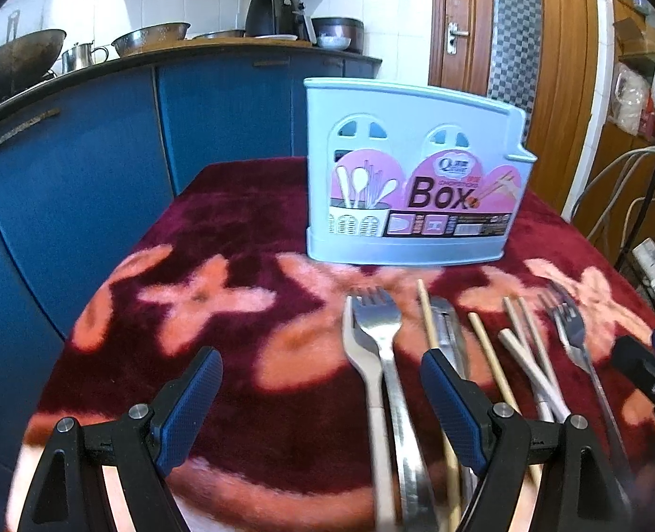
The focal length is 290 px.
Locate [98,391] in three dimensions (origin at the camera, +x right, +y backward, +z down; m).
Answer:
(-0.132, -0.117, 0.071)

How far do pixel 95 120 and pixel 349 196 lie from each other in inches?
19.26

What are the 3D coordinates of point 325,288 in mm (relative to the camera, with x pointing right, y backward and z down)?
(-1, -205, 15)

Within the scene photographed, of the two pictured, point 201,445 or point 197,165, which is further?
point 197,165

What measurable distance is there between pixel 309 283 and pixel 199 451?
5.32 inches

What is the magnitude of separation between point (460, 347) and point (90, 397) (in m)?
0.224

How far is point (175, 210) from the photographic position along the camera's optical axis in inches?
12.33

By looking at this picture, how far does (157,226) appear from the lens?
280 millimetres

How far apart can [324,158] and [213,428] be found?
173 millimetres

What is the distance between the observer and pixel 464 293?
20.0 cm

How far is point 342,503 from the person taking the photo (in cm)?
9.2

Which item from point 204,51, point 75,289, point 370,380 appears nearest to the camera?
point 370,380

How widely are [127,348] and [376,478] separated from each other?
158 mm

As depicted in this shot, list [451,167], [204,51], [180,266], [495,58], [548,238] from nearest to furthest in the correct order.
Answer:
[451,167]
[180,266]
[548,238]
[204,51]
[495,58]

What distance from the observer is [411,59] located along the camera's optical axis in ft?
3.887

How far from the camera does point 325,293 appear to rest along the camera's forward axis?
20.1cm

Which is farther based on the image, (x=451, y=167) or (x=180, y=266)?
(x=180, y=266)

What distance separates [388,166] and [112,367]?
218 millimetres

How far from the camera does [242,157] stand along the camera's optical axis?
28.89 inches

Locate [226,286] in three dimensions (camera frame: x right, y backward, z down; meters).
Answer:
(-0.073, -0.202, 0.015)

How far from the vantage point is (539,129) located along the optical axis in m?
1.054

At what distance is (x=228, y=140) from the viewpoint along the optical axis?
0.663m

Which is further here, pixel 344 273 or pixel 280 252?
pixel 280 252
